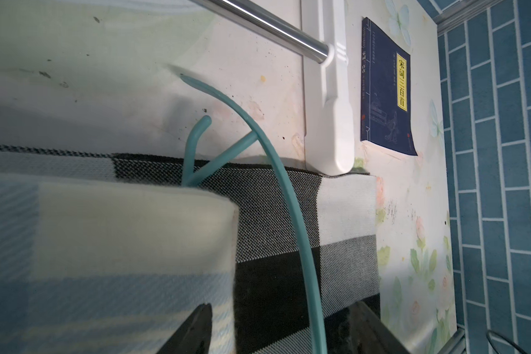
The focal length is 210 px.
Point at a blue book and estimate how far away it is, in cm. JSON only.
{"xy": [386, 61], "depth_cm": 34.8}
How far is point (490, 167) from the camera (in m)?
0.490
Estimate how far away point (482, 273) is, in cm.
49.5
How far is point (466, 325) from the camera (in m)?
0.516
